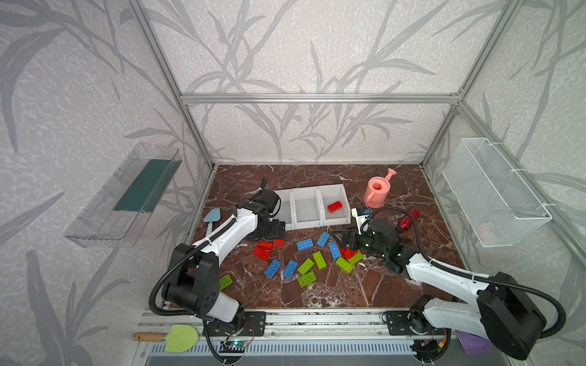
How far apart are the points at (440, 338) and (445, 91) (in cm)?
93.7
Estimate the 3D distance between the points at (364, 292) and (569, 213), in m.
0.619
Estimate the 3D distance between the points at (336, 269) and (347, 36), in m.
0.865
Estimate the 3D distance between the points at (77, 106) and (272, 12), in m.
0.622
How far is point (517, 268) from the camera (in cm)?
73.3
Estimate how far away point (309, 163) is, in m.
1.250
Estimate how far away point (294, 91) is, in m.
0.963
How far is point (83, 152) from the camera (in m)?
0.571
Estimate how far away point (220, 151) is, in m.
1.210
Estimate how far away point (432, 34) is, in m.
0.807
